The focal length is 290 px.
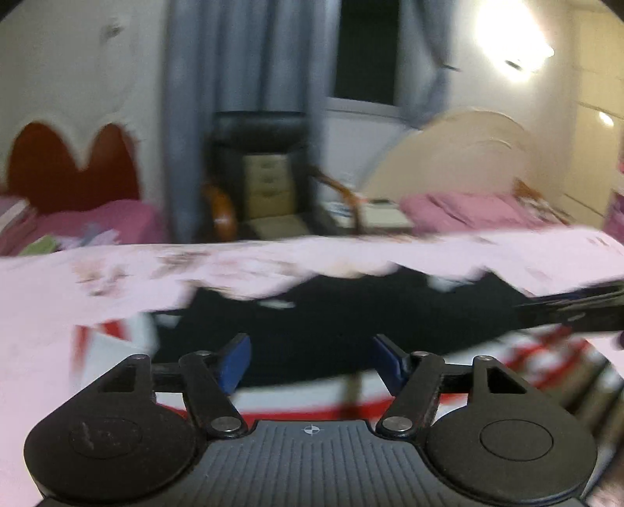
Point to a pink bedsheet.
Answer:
[47,351]

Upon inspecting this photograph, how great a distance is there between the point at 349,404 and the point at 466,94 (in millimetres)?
1964

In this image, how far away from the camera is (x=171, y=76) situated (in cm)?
98.1

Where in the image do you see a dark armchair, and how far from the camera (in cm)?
(266,175), 118.4 cm

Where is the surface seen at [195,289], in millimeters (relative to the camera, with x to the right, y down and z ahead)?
(-112, 15, 270)

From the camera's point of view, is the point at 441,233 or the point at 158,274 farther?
the point at 441,233

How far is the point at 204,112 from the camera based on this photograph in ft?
3.628

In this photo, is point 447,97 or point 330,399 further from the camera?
point 447,97

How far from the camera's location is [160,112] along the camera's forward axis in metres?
1.126

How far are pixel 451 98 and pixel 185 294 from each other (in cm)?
184.6

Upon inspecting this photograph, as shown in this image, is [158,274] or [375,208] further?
[375,208]

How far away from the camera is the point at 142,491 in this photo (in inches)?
1.50

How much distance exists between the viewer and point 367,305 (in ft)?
0.879

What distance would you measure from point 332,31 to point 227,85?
0.600 m

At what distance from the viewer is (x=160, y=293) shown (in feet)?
0.853

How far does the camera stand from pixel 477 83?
53.78 inches

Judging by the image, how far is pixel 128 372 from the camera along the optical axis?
0.080 meters

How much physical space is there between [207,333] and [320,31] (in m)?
1.457

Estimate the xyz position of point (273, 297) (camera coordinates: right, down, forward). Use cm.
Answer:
(-3.4, 2.2, 26.9)

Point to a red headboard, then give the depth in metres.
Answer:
(70, 163), 1.032 metres
